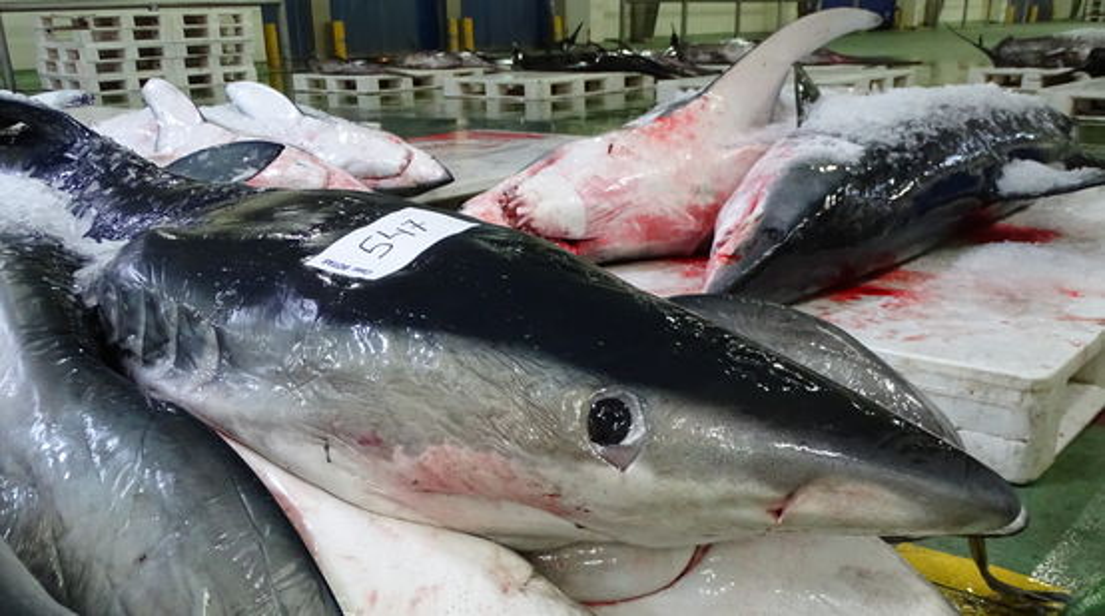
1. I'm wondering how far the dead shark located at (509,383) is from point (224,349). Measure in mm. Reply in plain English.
The distance from point (224,349) to the dead shark located at (509,383) is 175 mm.
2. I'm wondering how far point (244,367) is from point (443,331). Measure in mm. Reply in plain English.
The distance from point (443,331) to point (244,367) is 123 mm.
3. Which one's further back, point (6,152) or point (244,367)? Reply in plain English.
Between point (6,152) and point (244,367), the greater distance from the camera belongs to point (6,152).
